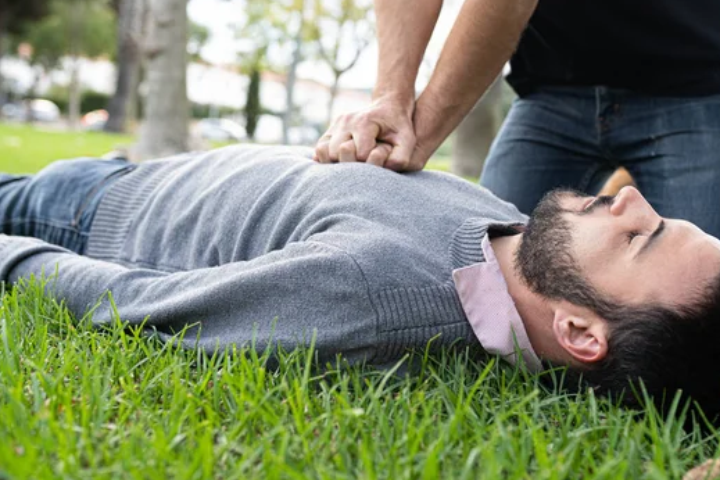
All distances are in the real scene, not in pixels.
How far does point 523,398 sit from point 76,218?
206 cm

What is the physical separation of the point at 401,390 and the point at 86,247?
1677 mm

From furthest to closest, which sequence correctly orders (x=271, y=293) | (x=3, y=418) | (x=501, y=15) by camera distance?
(x=501, y=15), (x=271, y=293), (x=3, y=418)

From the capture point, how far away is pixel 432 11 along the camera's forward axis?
307 centimetres

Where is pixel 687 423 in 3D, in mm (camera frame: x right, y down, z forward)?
(776, 436, 1939)

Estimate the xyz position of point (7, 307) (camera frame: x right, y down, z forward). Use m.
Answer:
(-0.98, 0.19, 2.32)

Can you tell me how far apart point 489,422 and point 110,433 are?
2.55ft

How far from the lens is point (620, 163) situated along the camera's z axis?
3523 mm

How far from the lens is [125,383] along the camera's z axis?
1880 mm

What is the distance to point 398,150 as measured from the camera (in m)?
2.77

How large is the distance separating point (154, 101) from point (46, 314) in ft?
22.3

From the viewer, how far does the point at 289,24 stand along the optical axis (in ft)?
83.8

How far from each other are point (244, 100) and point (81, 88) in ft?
61.7

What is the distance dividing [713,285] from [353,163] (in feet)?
3.89

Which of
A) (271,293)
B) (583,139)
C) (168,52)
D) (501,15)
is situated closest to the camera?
(271,293)

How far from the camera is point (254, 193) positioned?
9.06ft

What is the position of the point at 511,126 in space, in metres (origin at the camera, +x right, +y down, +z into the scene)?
(0.69, -0.52, 3.75)

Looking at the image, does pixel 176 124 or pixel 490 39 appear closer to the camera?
pixel 490 39

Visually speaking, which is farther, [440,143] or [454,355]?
[440,143]

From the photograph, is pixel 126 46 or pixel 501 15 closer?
pixel 501 15

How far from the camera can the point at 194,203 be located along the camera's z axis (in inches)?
115

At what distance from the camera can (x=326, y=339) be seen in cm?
204

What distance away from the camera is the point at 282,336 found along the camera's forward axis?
206 cm
